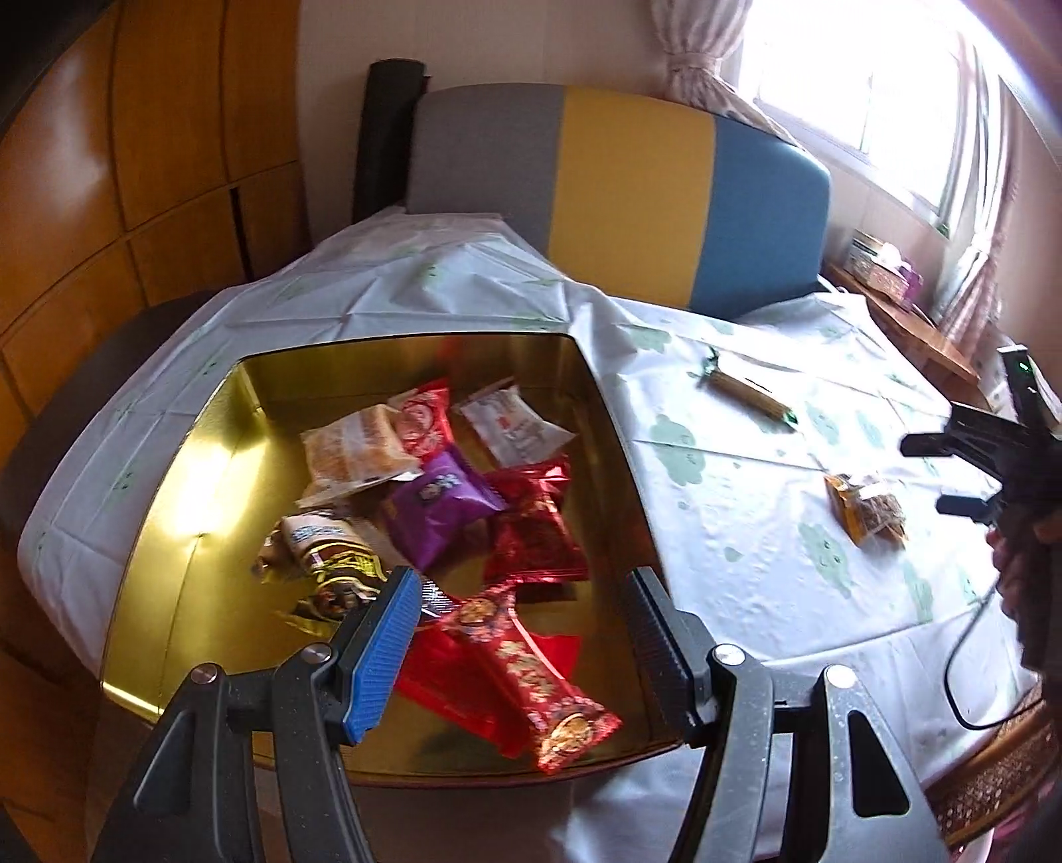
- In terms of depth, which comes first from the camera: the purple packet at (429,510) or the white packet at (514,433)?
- the purple packet
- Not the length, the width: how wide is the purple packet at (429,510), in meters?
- approx. 0.037 m
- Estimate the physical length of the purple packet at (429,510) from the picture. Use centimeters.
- approx. 5.9 cm
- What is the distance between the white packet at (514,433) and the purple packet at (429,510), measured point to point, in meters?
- approx. 0.082 m
